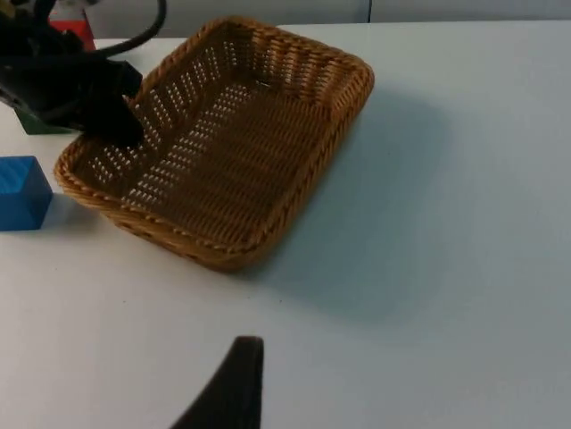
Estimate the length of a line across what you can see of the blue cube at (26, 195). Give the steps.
Actual span ~ 6.8 cm
Opposite edges: (26, 156), (26, 230)
Span in pixels = 230 - 156 = 74 px
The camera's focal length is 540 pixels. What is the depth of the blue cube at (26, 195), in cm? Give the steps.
Depth = focal length * actual span / span in pixels = 540 * 6.8 / 74 = 49.6 cm
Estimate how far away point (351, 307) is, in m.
0.454
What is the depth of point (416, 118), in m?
0.614
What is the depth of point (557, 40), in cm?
70.9
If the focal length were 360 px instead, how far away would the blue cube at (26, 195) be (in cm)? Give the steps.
Depth = focal length * actual span / span in pixels = 360 * 6.8 / 74 = 33.1 cm
